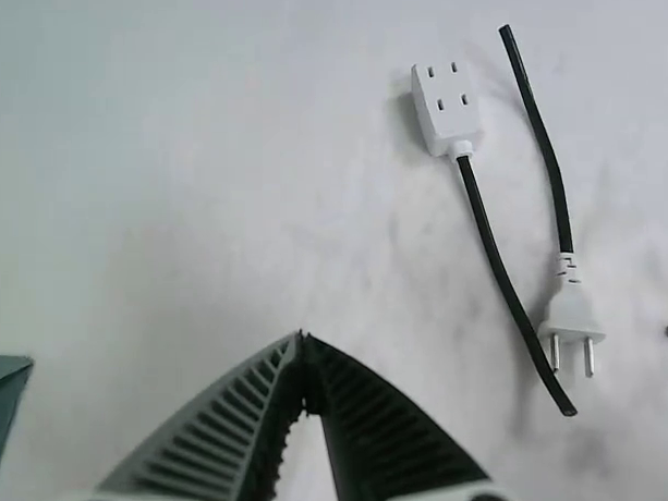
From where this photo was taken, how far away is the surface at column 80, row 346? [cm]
22.6 cm

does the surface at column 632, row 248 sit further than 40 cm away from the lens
nope

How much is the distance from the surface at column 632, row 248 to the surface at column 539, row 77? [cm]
9.5 cm

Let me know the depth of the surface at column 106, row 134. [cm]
27.8 cm

